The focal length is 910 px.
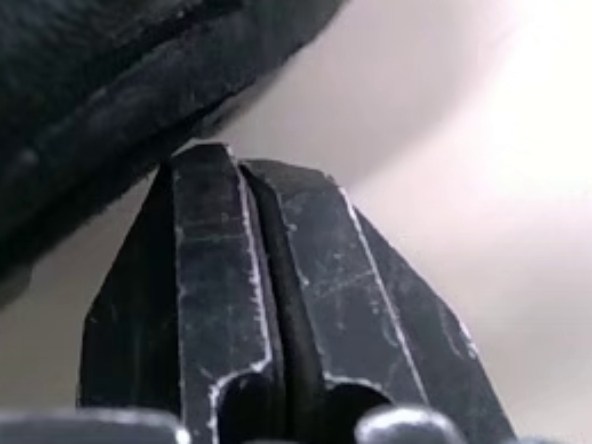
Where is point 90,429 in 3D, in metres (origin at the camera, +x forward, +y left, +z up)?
(0.056, 0.013, -0.013)

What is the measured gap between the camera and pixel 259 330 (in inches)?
2.63

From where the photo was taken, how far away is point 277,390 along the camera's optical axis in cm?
6.6

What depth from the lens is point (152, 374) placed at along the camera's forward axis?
0.209 feet

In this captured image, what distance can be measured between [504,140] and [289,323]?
0.06 meters

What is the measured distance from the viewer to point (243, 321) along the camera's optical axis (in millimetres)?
67

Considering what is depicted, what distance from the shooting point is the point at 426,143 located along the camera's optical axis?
11.4 cm

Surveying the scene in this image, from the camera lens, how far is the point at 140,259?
0.07 metres

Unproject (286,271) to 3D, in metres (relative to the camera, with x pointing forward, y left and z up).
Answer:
(0.073, 0.001, -0.004)

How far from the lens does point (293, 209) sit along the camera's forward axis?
79 millimetres

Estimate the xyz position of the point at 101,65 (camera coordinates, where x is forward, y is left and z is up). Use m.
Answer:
(0.066, 0.014, 0.012)

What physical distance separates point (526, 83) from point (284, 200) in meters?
0.05

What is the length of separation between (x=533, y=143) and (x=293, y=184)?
1.73 inches

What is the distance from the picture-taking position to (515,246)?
0.369ft

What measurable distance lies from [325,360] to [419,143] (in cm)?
5.3

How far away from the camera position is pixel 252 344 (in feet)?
0.21
